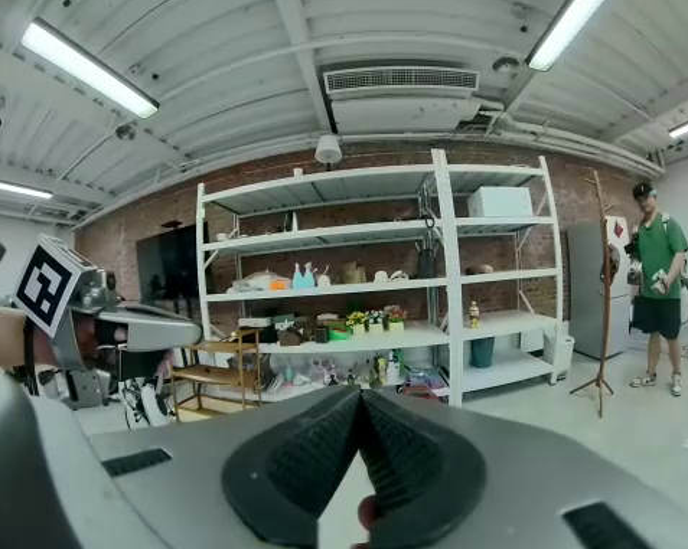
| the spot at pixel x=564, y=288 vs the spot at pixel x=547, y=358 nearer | spot at pixel x=547, y=358 |
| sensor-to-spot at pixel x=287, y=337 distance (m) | 1.57 |
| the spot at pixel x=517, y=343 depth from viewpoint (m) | 1.90 |
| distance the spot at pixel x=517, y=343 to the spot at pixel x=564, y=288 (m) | 0.94 |
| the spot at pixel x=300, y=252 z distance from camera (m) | 2.23 |
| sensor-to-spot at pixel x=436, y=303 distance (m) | 1.99 |
